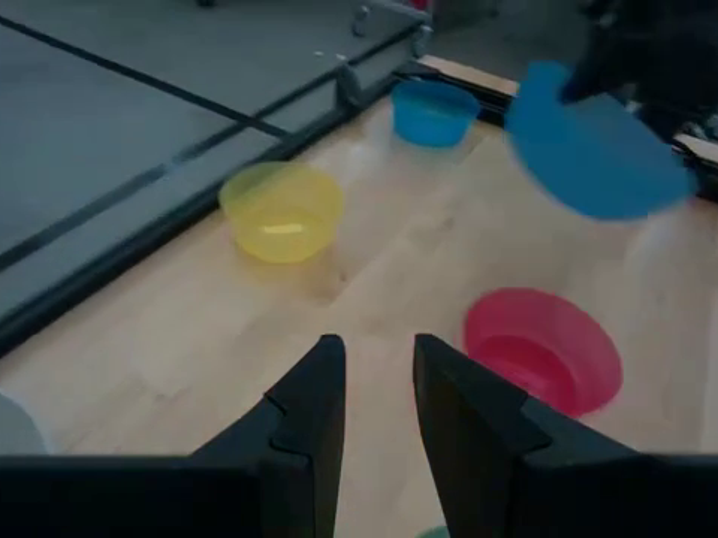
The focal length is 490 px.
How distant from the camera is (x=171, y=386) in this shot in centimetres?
36.1

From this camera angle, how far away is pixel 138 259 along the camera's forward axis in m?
0.444

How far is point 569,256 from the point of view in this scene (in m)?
0.528

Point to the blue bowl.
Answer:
[600,142]

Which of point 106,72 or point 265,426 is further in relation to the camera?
point 106,72

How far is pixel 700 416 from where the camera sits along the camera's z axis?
396mm

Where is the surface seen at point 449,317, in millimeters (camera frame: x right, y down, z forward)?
(82, 44, 443)

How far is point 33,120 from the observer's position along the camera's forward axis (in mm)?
2011

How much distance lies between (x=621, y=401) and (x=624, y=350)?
5.9 cm

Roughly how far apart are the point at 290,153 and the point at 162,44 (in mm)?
2608

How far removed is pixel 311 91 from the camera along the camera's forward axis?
2445 millimetres

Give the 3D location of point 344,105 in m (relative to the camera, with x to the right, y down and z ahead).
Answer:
(-0.021, -0.235, 0.697)

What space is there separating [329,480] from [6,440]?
0.974 ft

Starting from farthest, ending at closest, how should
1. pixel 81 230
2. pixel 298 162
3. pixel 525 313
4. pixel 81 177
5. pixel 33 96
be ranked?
1. pixel 33 96
2. pixel 81 177
3. pixel 81 230
4. pixel 298 162
5. pixel 525 313

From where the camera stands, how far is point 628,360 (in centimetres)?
42.9

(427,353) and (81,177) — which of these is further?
(81,177)

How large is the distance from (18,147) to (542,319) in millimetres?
2146

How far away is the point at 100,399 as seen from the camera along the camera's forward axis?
346 mm
